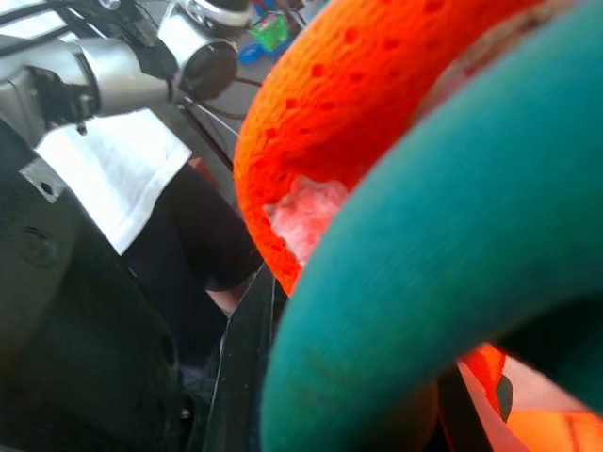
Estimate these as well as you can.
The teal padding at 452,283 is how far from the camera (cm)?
5.2 centimeters
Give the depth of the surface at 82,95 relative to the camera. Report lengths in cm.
28.3 centimeters
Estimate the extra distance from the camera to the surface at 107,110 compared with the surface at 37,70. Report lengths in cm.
4.9 centimeters
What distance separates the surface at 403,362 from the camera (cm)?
5.6 centimeters
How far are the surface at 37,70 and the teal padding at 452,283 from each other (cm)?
31.2 centimeters
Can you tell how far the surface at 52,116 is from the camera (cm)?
27.5 centimeters
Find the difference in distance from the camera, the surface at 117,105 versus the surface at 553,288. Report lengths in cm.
25.5 centimeters
